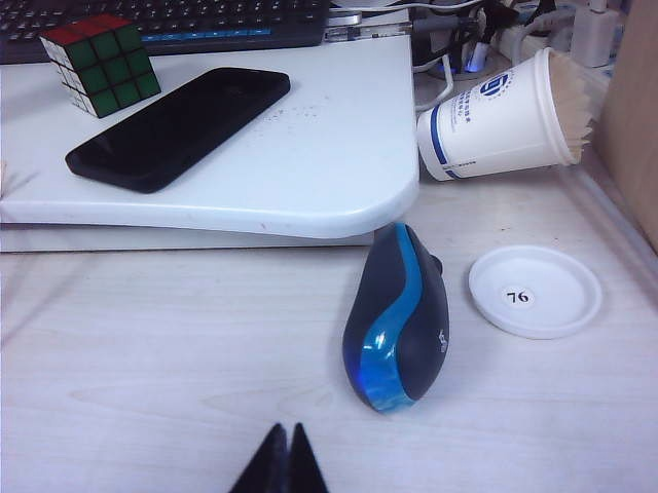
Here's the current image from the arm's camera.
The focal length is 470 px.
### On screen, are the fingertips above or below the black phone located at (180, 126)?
The fingertips appear below the black phone located at (180, 126) in the image.

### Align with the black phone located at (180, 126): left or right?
Looks like left.

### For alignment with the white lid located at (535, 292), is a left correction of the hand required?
no

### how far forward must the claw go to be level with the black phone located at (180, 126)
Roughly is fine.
I'd say 26cm.

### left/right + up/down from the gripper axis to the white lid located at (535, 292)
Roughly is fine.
Move 12cm right and 8cm down.

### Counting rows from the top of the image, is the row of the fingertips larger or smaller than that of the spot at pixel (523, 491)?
The row number is smaller for the fingertips.

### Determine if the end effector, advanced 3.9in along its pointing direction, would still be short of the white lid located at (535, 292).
yes

